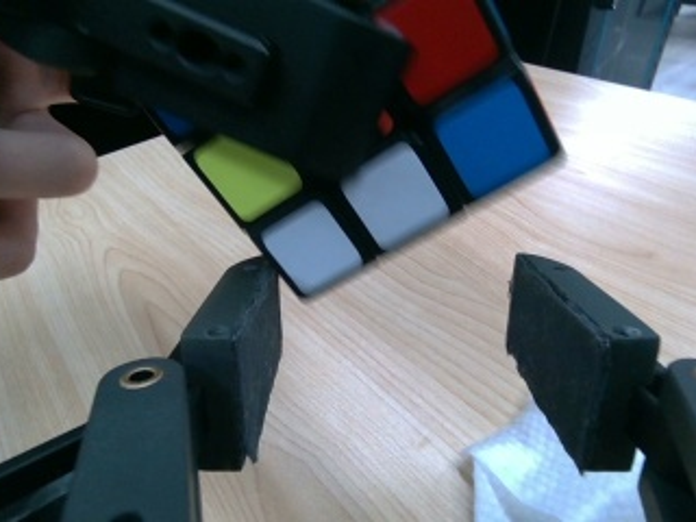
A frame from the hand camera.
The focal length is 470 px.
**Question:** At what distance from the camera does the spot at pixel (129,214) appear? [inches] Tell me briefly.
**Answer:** The depth is 13 inches.

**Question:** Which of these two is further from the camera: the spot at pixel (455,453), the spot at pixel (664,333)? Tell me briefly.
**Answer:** The spot at pixel (664,333), it's more distant.

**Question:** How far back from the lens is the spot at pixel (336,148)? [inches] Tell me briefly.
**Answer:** I'd estimate 2 inches.

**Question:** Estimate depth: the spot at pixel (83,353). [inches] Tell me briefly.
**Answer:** About 9 inches from the camera.

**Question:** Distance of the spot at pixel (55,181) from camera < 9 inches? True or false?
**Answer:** true

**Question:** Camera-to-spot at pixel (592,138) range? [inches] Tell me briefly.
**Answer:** Roughly 15 inches from the viewpoint.

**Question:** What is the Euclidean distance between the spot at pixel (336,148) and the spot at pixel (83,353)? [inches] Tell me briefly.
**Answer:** Best guess: 9 inches.

